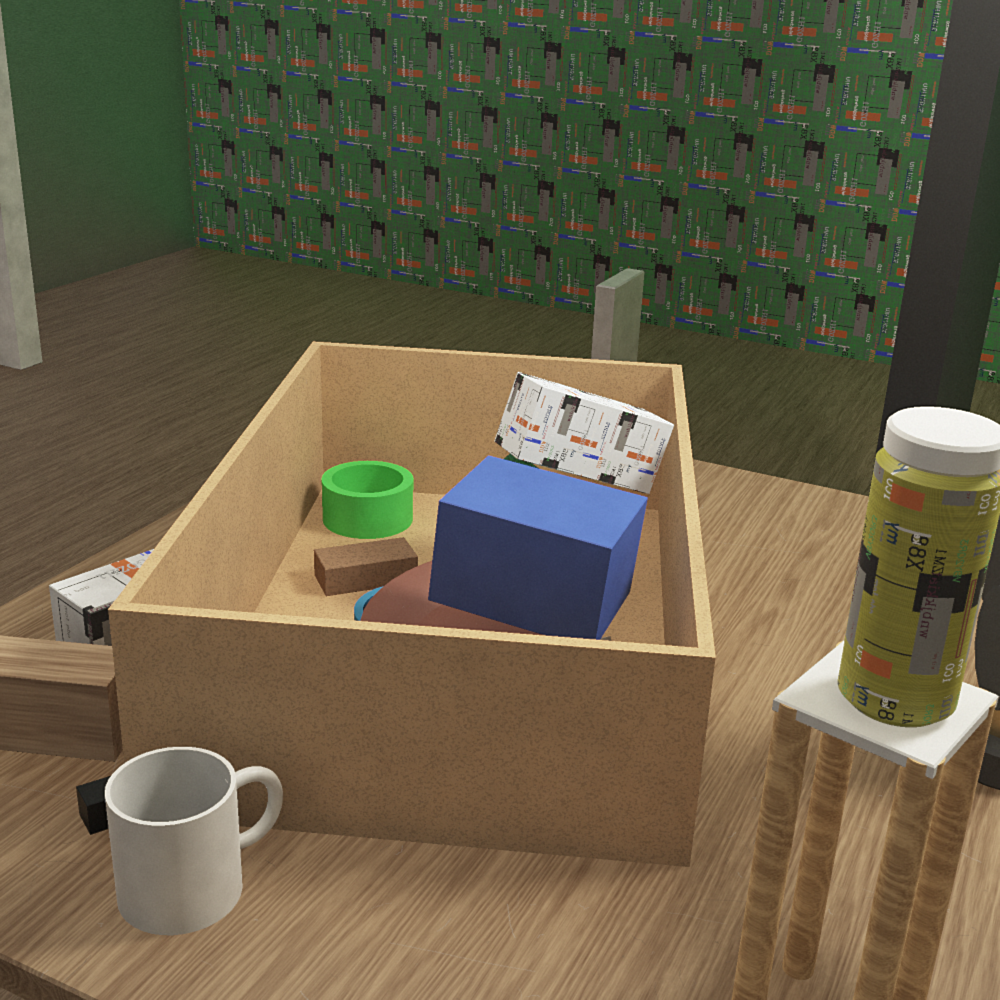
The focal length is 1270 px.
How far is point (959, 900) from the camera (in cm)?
86.5
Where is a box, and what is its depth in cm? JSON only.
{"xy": [583, 433], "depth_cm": 115.1}
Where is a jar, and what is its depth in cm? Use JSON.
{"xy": [921, 565], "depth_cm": 59.5}
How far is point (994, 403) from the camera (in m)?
3.859
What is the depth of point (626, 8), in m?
4.141
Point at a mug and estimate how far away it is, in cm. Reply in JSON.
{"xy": [184, 854], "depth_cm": 78.6}
